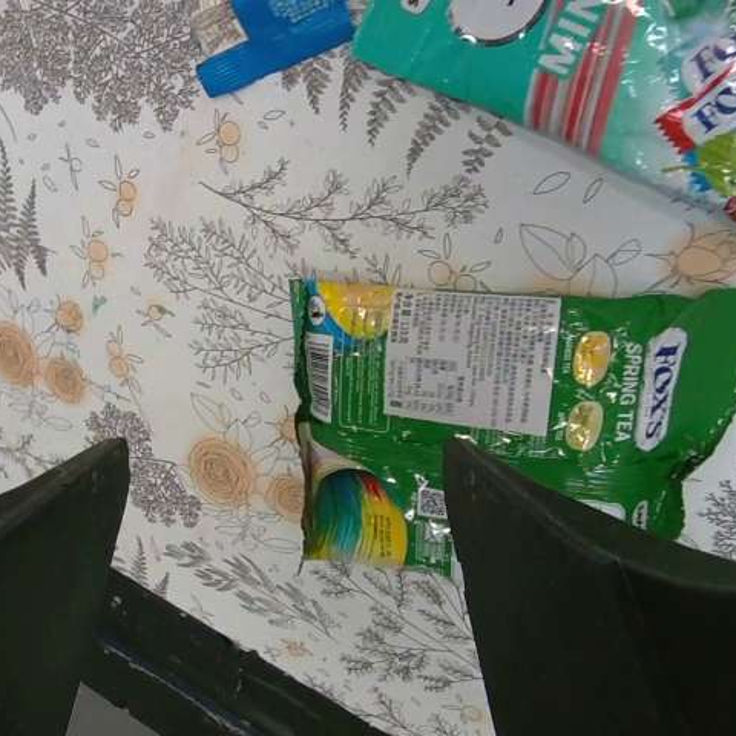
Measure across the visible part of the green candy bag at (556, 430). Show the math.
Physical span ≈ 15.5 cm
Endpoints: (298, 426), (721, 434)
Span in the image = √((721 - 298)² + (434 - 426)²) = 423 px
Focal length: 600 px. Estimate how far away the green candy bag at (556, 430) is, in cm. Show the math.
Depth = focal length × physical span / span in the image = 600 × 15.5 / 423 = 22.0 cm
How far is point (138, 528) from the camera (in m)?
0.356
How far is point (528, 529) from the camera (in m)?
0.095
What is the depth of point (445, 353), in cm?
22.2
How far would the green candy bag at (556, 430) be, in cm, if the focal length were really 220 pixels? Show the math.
Depth = focal length × physical span / span in the image = 220 × 15.5 / 423 = 8.1 cm
